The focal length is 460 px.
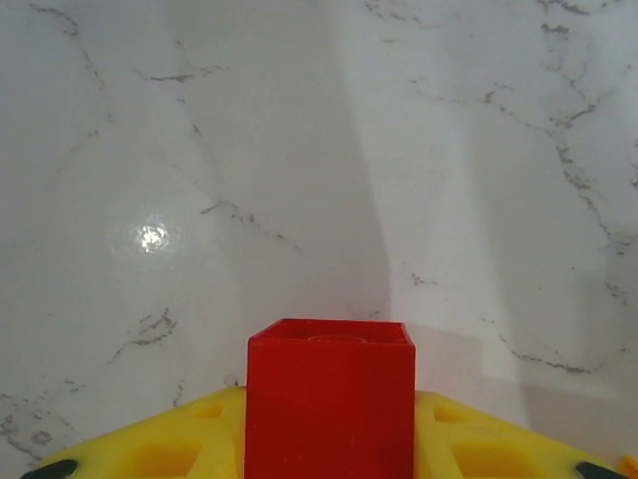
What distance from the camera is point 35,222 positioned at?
0.133m

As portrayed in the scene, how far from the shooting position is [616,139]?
0.376 feet

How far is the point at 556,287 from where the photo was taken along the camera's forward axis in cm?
11.4

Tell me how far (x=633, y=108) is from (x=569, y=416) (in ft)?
0.260

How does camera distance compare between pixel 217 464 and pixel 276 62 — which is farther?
pixel 276 62

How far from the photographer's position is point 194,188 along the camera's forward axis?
0.420ft

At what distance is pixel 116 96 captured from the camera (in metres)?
0.133

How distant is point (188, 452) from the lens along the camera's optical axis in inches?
2.71

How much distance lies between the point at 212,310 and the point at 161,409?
0.030 m

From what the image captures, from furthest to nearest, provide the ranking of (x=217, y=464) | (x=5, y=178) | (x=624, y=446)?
(x=5, y=178) → (x=624, y=446) → (x=217, y=464)

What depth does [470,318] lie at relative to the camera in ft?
0.380

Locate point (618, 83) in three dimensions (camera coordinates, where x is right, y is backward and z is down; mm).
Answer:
(77, -115, -40)

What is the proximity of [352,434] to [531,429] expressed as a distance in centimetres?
5.6

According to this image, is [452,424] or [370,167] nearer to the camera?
[452,424]

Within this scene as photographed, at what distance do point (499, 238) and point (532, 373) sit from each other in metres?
0.034

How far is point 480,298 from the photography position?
116 millimetres

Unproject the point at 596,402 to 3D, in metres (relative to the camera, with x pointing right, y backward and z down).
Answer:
(0.068, -0.111, 0.040)

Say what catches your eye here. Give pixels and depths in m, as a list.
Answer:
- red lego (328, 417): 0.083 m
